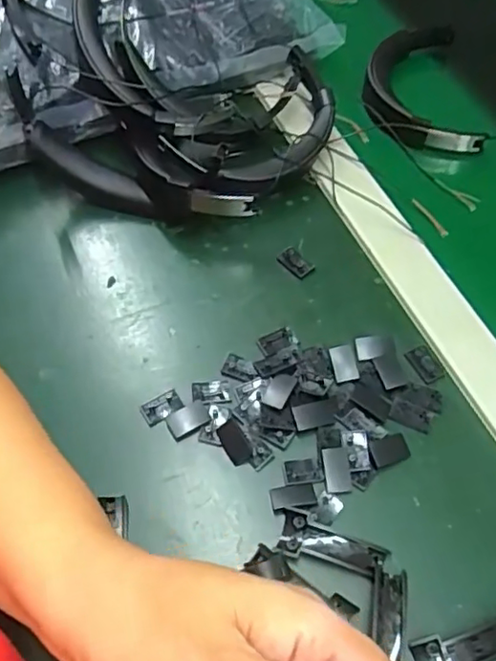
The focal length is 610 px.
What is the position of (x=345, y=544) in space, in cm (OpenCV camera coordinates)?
(5.3, 11.7, 33.0)

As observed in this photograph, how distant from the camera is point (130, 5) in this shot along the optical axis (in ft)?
1.567

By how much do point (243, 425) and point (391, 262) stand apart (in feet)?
0.563

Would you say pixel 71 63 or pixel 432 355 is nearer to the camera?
pixel 432 355

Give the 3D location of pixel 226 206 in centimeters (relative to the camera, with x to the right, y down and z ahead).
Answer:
(-1.5, -8.6, 43.0)

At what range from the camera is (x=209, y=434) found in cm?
37.4

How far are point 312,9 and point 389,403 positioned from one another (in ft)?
1.195

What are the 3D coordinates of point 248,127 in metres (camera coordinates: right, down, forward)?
(0.001, -0.159, 0.491)

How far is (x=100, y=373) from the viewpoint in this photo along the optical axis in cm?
39.8

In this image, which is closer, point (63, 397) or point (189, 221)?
point (63, 397)

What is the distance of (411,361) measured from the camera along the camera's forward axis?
1.310 ft

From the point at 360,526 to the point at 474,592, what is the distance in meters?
0.068

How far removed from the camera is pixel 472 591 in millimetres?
327

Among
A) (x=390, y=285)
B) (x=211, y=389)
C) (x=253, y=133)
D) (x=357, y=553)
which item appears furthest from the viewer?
(x=253, y=133)

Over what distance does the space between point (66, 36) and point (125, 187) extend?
0.119 m

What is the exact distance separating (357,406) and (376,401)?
0.013m

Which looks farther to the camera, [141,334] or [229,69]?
[229,69]

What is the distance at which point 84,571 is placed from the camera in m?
0.206

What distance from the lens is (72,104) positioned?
1.539ft

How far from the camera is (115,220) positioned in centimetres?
47.8

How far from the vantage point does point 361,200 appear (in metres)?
0.471

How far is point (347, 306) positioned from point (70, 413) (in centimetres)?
19.7

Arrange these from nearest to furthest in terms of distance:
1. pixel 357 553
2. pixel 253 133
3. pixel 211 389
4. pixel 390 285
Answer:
pixel 357 553 → pixel 211 389 → pixel 390 285 → pixel 253 133
